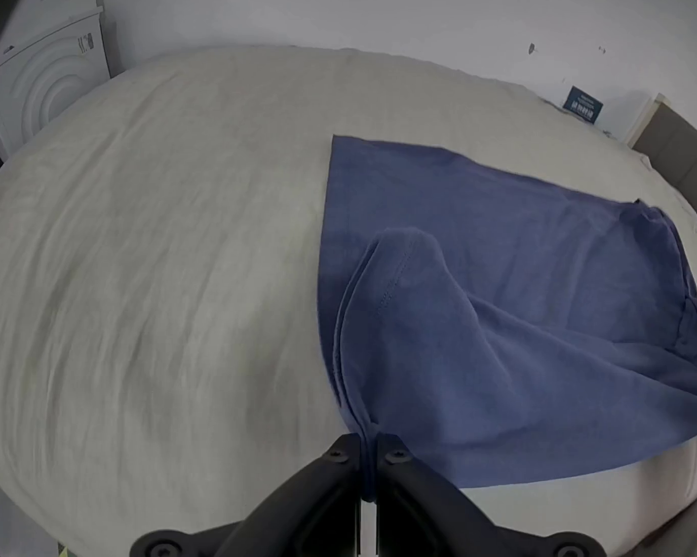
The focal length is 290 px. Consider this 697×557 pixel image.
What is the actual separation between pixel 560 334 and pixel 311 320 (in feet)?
0.602

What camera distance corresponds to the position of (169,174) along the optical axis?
25.5 centimetres

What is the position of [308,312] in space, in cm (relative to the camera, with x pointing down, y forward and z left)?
(2.1, 17.9, 2.6)

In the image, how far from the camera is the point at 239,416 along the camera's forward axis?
138mm

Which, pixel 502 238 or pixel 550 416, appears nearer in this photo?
pixel 550 416

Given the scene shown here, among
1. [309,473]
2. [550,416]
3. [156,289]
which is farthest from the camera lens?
[156,289]

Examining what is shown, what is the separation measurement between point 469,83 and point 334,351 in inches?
30.52

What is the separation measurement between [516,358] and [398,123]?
32.4 centimetres

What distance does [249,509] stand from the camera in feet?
0.357

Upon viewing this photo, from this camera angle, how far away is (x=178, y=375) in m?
0.146

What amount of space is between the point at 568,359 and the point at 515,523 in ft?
0.393

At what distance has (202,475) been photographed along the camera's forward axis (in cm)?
11.6

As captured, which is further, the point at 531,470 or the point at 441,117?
the point at 441,117

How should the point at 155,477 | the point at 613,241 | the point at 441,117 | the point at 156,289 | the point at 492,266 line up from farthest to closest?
1. the point at 441,117
2. the point at 613,241
3. the point at 492,266
4. the point at 156,289
5. the point at 155,477

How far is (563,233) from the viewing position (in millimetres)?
243

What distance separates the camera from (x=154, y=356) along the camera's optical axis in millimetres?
151

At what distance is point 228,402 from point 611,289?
1.125 ft

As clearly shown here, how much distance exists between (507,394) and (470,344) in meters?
0.040

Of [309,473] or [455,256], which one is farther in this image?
[455,256]

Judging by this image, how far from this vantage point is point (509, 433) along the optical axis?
13.4 cm

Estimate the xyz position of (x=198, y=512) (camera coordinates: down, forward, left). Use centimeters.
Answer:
(11.9, 10.3, 8.3)

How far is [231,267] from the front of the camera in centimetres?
19.4

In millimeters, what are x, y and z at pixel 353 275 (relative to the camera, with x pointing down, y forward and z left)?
(-2, 190, -3)
